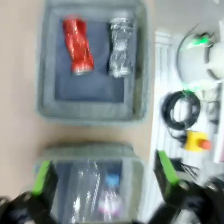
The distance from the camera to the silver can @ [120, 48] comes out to 36.8 centimetres.
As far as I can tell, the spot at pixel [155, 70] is 59.3 centimetres from the camera.
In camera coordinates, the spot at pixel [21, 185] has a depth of 38.3 centimetres.
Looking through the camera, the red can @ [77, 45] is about 34.5 centimetres away.
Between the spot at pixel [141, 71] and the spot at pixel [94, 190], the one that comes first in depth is the spot at pixel [141, 71].
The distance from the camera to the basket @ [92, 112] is 39.8 centimetres.
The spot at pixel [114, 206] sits 39.0 centimetres from the camera.
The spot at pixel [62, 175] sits 40.2 centimetres from the camera.
